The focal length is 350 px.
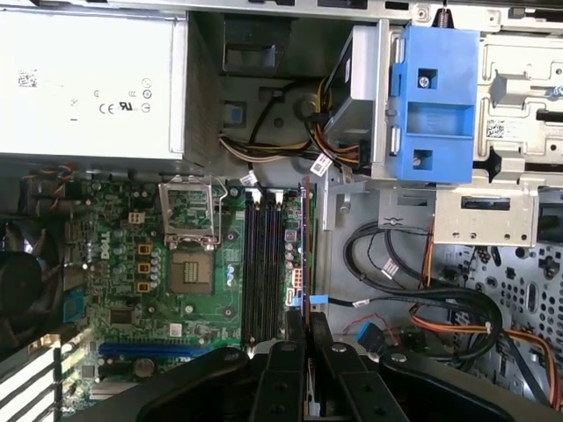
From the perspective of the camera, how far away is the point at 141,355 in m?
0.34

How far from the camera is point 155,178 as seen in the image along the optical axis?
0.34 meters

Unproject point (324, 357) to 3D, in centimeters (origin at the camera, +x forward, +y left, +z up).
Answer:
(11.2, -1.4, -4.6)

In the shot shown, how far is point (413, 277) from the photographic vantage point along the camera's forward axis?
32.5cm

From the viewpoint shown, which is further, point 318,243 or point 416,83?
point 318,243

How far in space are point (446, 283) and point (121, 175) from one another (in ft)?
1.07

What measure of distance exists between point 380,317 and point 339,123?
8.18 inches

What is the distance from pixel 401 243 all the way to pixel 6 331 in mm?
331

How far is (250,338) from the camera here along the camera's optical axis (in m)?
0.34

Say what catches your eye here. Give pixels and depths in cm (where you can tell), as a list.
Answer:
- ram (307, 238)
- blue drive bracket (435, 105): 18.7 cm

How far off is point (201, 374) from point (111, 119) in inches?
6.06

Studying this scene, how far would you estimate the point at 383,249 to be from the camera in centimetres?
35.6

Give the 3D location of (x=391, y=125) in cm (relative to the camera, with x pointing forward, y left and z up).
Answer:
(19.2, -6.0, 5.0)

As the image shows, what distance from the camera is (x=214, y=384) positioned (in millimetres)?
96

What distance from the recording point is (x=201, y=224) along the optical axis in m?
0.34

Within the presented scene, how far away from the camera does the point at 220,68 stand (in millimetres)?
308

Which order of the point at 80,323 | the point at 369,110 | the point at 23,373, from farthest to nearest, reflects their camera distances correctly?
the point at 80,323 > the point at 23,373 > the point at 369,110

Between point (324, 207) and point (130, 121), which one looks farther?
point (324, 207)
